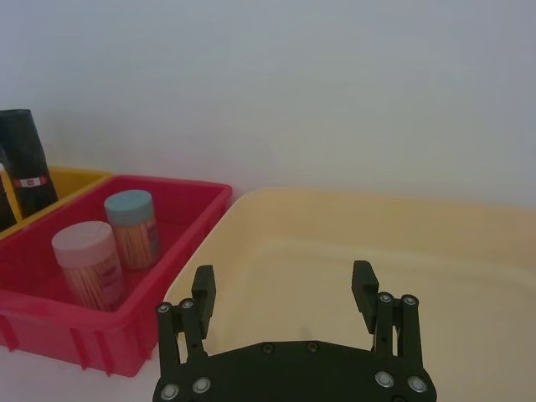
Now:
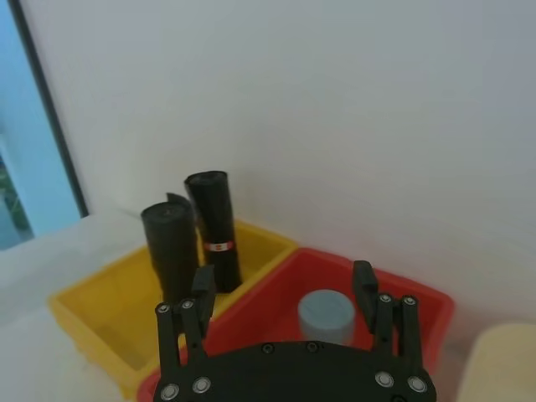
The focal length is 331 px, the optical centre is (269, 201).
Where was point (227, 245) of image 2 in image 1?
[40, 180]
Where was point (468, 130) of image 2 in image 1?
[215, 55]
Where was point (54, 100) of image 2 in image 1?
out of view
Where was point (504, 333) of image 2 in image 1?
[256, 195]
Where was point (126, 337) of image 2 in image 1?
out of view
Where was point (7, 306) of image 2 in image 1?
out of view
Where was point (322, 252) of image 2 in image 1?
[135, 176]
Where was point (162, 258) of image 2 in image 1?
out of view
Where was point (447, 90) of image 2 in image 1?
[197, 26]
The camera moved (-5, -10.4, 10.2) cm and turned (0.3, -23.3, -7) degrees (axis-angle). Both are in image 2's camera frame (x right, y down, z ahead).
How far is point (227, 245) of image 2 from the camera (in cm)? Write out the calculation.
Match in image 1: (40, 180)
Lens distortion: small
Without the rotation = (40, 180) rotated by (-0.3, 23.3, 7) degrees = (205, 169)
Disparity in y = 169 − 245 = -76 px
Pixels from centre = 169 − 201 = -32 px
Depth = (focal length × move down − pixels from centre × move ahead) ÷ disparity = (331 × (-10.4) − (-32) × 10.2) ÷ (-76) = (-3442.4 − (-326.4)) ÷ (-76) = -3116 ÷ (-76) = 41.0 cm
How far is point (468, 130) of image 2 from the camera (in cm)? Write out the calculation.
Match in image 1: (215, 55)
Lens distortion: small
Without the rotation = (215, 55) rotated by (-0.3, 23.3, 7) degrees = (370, 56)
Disparity in x = 370 − 468 = -98 px
Pixels from centre = 370 − 269 = 101 px
Depth = (focal length × move right − pixels from centre × move ahead) ÷ disparity = (331 × (-5) − 101 × 10.2) ÷ (-98) = (-1655 − 1030.2) ÷ (-98) = -2685.2 ÷ (-98) = 27.4 cm
